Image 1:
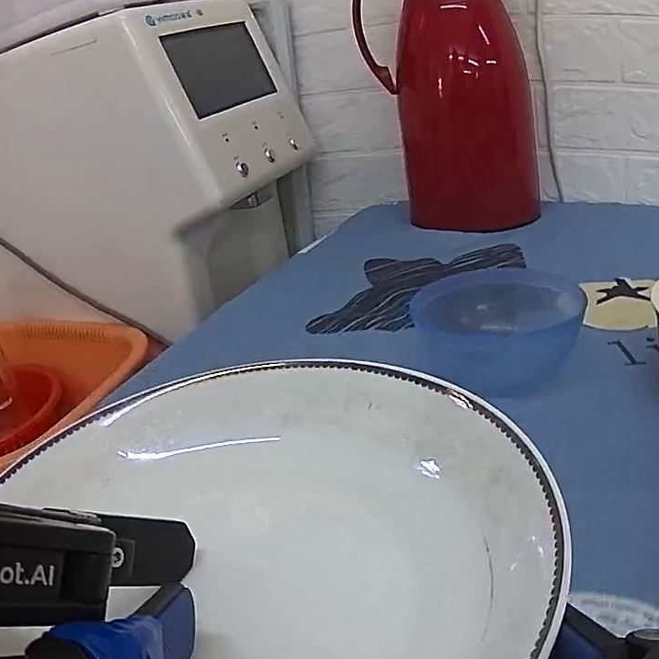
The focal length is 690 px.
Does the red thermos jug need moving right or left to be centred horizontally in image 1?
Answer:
left
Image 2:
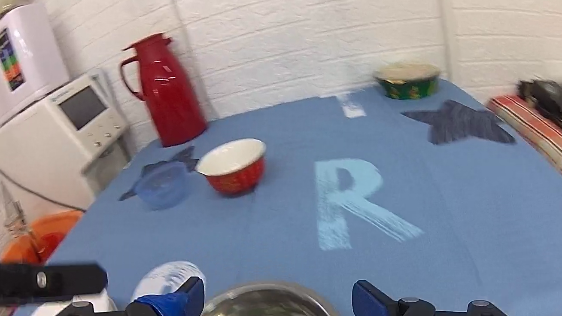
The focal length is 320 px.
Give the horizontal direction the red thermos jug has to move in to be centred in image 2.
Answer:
right
